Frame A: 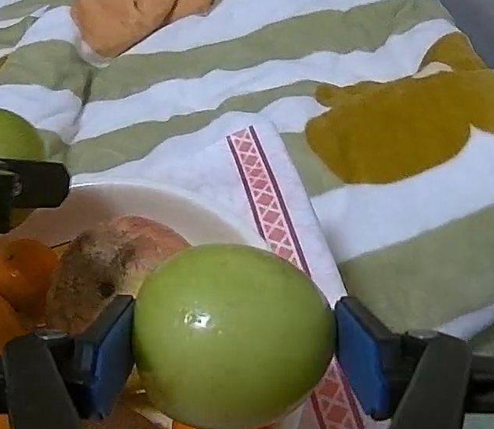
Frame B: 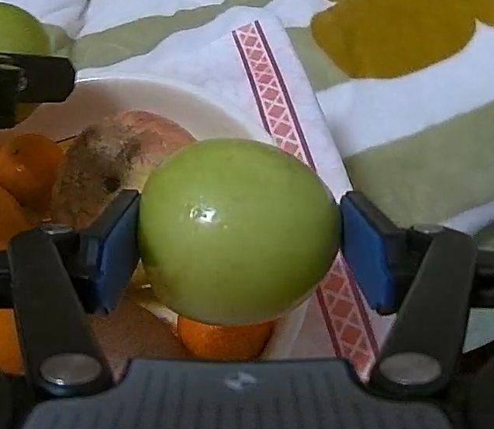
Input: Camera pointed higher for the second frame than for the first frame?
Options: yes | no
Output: no
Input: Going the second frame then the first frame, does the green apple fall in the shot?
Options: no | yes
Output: yes
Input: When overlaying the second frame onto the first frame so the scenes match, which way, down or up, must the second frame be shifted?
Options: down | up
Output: down
